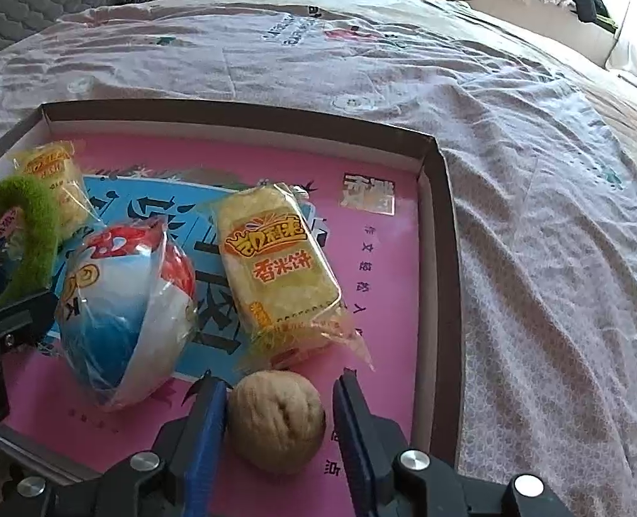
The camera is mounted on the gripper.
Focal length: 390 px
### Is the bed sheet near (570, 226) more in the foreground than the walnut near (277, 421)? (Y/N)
N

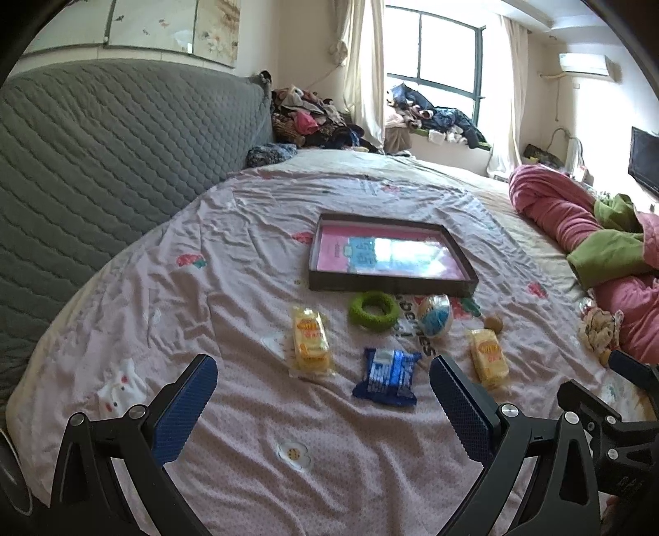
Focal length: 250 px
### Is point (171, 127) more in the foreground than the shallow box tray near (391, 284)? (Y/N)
N

